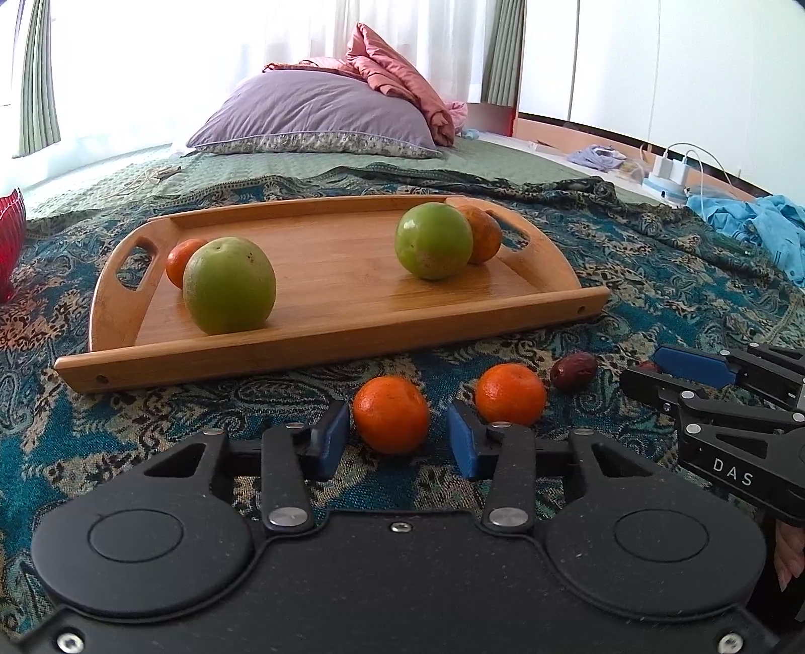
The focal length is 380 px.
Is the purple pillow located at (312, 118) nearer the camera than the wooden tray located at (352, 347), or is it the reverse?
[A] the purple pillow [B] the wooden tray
[B] the wooden tray
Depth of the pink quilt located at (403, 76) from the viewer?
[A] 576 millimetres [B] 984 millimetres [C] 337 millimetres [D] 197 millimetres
[B] 984 millimetres
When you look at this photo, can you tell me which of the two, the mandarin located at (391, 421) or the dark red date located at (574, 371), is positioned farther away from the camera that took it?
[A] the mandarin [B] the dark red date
[B] the dark red date
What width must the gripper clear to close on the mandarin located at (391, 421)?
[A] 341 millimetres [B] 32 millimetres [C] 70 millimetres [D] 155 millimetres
[B] 32 millimetres
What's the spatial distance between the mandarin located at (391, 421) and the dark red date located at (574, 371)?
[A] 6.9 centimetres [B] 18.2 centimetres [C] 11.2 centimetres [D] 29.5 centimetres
[C] 11.2 centimetres
